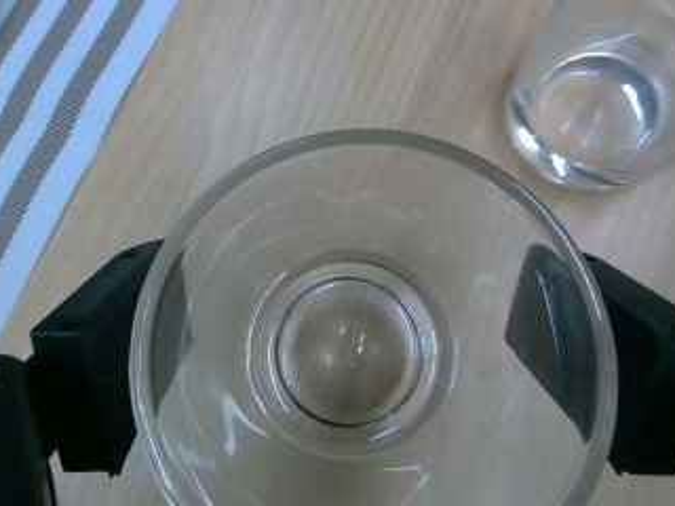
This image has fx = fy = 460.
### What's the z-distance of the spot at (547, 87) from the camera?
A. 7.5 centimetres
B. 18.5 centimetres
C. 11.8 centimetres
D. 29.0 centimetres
B. 18.5 centimetres

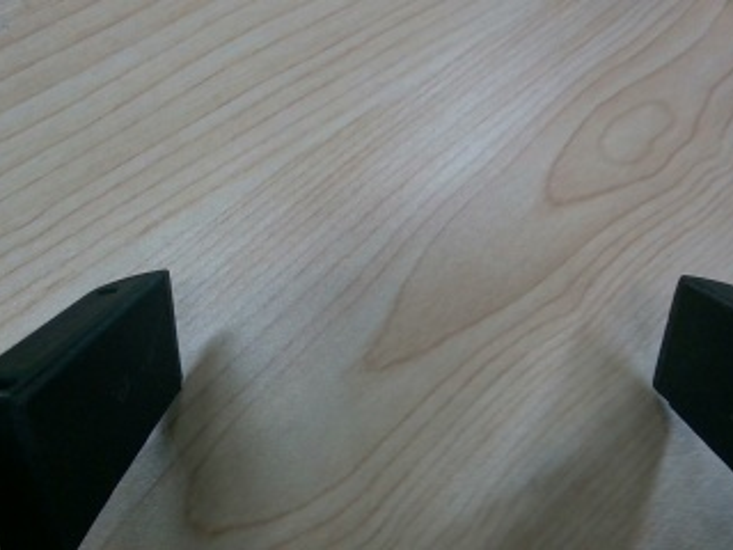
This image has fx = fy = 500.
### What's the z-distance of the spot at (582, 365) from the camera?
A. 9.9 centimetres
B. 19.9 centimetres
A. 9.9 centimetres

